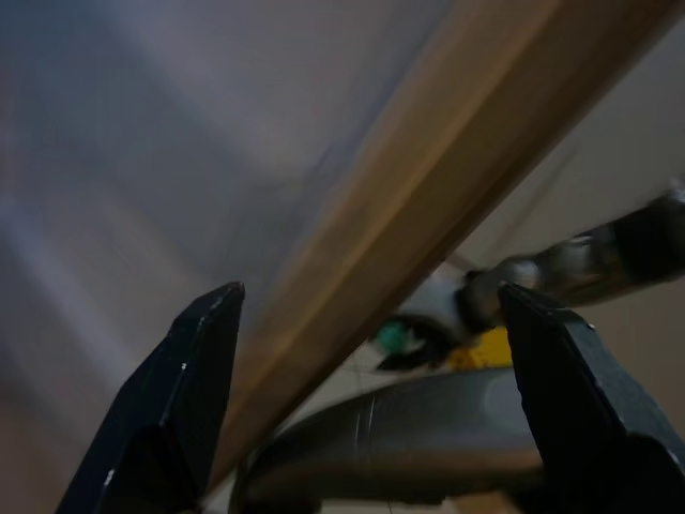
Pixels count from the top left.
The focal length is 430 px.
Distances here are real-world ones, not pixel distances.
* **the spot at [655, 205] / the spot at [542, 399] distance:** 31.8 cm
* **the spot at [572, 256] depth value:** 35.6 cm
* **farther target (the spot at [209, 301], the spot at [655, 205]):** the spot at [655, 205]
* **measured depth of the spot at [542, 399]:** 8.7 cm
